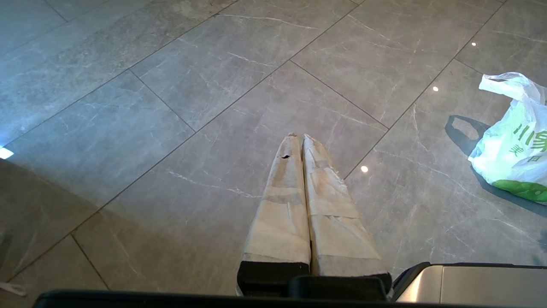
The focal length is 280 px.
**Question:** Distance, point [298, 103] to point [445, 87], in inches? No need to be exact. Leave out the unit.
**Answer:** 20

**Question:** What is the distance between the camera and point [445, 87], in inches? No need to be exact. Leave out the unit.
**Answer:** 37

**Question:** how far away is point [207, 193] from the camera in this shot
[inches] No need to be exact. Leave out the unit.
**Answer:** 30

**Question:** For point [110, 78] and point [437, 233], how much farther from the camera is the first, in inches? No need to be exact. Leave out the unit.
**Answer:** 9

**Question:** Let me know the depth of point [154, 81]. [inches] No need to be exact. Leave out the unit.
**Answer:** 37

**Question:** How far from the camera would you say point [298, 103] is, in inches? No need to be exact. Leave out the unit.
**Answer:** 35

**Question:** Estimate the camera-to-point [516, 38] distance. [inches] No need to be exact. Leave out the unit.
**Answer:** 41

